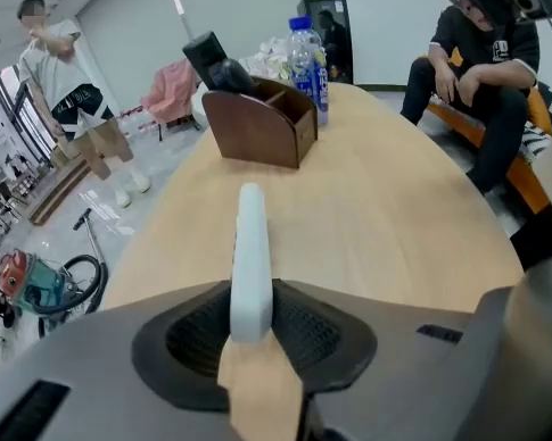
* **the spot at pixel column 142, row 150 or the remote at column 252, row 246 in front:** The remote at column 252, row 246.
* **closest to lens, the spot at pixel column 375, row 288 or the spot at pixel column 166, row 200:** The spot at pixel column 375, row 288.
* **the spot at pixel column 120, row 74 camera distance:** 140.9cm.
* **viewer distance to the spot at pixel column 121, row 156:** 93.3cm.
